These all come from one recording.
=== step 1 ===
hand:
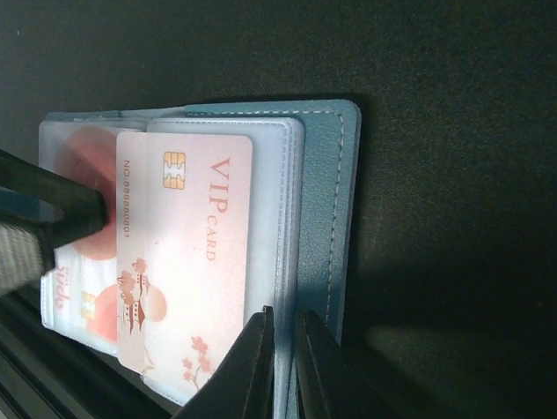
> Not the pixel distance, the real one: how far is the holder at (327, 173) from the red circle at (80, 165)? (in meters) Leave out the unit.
0.103
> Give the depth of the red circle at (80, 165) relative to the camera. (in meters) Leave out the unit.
0.136
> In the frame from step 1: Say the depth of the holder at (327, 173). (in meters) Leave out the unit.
0.090
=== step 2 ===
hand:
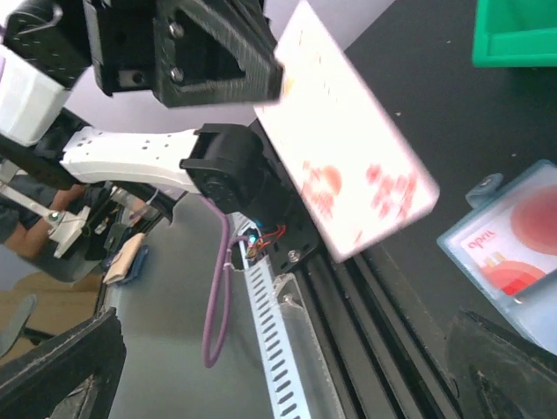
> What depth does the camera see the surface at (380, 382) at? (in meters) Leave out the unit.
0.268
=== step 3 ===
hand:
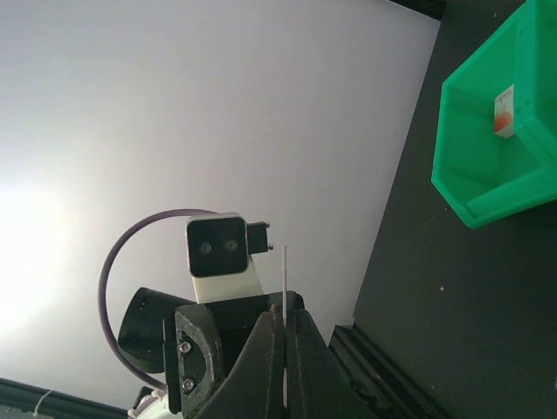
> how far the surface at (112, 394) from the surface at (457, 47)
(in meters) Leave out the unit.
0.921
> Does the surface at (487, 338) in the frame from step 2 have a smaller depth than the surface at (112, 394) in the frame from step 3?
yes
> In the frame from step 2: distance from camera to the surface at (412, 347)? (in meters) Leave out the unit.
0.269
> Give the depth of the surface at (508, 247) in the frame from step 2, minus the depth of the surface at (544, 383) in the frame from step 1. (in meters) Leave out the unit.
0.174
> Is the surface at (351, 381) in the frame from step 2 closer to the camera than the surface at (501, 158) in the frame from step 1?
no
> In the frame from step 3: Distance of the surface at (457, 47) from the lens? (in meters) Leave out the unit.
0.593
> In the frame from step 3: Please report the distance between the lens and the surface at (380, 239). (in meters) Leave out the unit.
0.660
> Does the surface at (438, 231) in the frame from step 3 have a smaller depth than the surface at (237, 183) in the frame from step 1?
no
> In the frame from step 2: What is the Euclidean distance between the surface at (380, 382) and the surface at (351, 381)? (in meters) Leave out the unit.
0.029
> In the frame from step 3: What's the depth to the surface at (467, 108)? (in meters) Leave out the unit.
0.411
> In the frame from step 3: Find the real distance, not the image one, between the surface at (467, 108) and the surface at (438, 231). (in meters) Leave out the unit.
0.164
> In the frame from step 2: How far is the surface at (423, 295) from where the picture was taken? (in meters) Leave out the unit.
0.283
